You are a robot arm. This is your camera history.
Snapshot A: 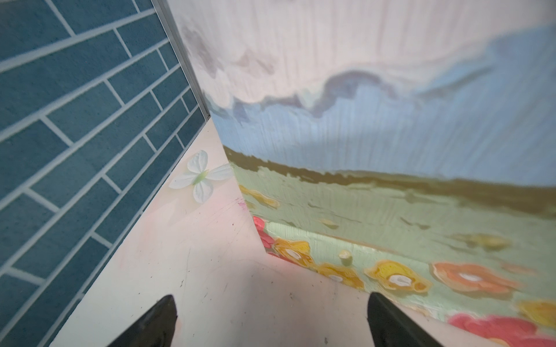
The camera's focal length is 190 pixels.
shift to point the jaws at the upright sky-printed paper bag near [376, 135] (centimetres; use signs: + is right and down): [3.5, -7.4]
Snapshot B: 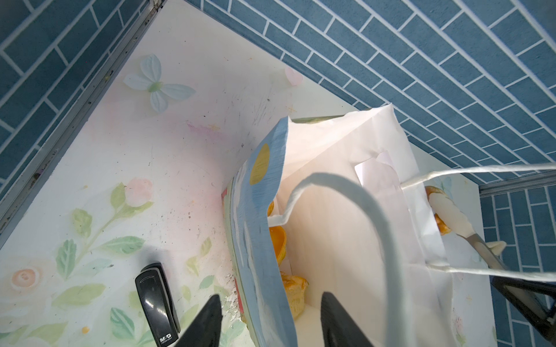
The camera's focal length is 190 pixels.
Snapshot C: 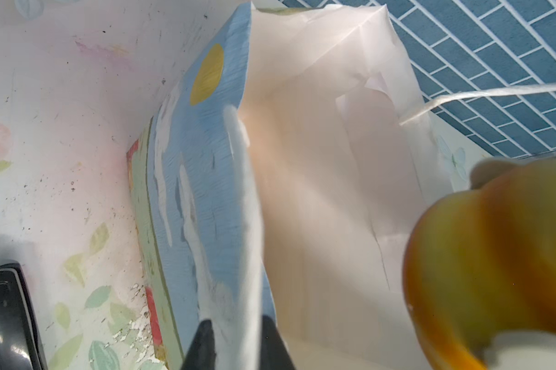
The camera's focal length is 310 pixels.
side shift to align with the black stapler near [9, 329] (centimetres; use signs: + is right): -17.8
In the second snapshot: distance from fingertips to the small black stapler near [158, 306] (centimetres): 25.3
